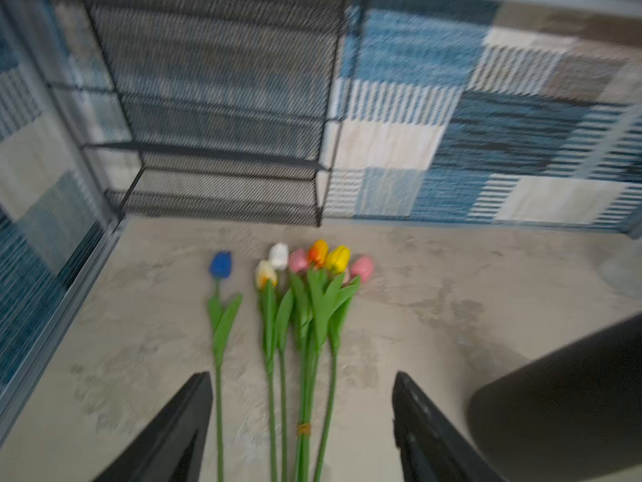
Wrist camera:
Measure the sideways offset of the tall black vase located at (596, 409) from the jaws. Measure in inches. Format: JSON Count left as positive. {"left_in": -9.1}
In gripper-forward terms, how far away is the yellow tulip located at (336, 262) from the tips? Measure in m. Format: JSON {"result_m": 0.290}
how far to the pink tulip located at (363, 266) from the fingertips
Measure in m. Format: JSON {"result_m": 0.373}
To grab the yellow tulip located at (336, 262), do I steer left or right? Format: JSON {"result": "right"}
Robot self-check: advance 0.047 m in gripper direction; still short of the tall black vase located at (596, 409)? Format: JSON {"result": true}
